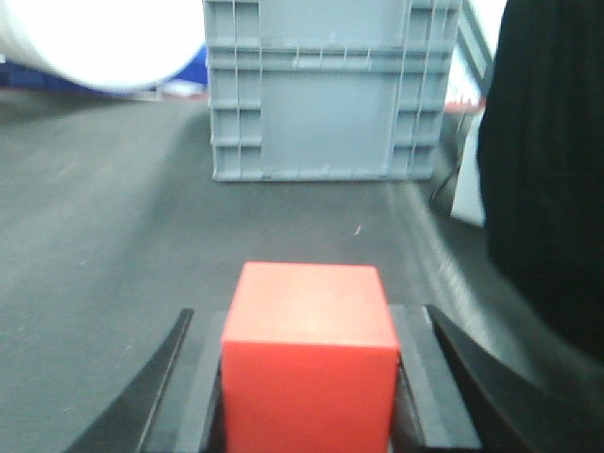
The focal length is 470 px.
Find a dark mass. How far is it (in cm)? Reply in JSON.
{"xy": [547, 160], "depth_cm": 35.8}
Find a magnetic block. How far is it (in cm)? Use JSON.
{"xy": [309, 354], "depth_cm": 8.9}
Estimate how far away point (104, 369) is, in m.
0.429
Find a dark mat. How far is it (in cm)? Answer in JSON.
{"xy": [105, 245], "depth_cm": 62.4}
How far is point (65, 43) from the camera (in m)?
1.075
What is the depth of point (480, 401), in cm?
7.7
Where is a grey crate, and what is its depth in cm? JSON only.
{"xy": [326, 90], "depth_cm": 77.9}
